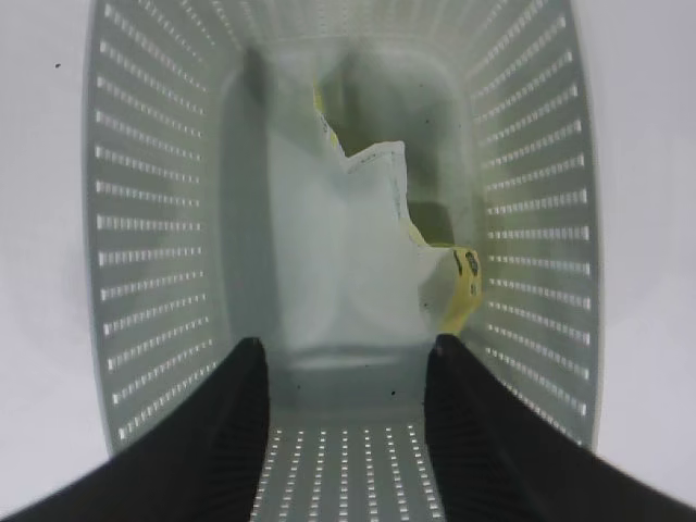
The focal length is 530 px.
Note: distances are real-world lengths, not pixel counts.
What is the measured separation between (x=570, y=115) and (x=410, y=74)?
0.340 ft

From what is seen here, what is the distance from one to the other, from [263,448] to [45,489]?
0.204 m

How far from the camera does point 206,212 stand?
0.809ft

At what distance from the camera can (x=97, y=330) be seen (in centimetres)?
16.9

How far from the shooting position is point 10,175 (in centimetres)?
25.3

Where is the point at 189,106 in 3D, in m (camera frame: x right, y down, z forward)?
(-0.070, -0.059, 0.236)

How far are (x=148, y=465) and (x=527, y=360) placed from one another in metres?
0.154

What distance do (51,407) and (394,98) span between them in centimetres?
21.6

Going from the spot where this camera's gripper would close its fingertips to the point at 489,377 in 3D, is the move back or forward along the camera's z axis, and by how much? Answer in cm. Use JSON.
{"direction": "back", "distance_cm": 2.5}

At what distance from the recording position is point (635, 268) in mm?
252

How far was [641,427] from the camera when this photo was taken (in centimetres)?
25.3

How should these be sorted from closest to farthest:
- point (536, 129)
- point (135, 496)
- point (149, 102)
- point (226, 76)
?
point (135, 496), point (536, 129), point (149, 102), point (226, 76)

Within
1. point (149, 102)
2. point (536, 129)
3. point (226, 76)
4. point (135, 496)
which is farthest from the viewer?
point (226, 76)

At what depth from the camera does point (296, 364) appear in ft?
0.818

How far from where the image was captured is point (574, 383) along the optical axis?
16.3 cm

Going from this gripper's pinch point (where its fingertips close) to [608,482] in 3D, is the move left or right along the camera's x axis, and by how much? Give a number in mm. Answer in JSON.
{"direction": "right", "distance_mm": 33}

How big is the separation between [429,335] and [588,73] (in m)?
0.143

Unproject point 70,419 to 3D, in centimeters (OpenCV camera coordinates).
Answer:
(-13.2, 8.4, 25.3)

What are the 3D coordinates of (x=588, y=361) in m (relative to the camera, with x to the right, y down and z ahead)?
(0.070, 0.035, 0.157)

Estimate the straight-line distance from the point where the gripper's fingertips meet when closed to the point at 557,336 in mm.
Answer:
87

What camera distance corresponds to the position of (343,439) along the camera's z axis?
230 mm

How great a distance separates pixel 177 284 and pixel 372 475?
4.30 inches

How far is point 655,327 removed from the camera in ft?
0.828

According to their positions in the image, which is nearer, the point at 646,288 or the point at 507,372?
the point at 507,372

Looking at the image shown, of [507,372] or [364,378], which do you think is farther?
[364,378]

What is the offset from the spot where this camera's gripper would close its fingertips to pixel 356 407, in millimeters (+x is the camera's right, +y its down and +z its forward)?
(4, 52, 127)

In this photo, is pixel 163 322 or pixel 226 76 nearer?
pixel 163 322
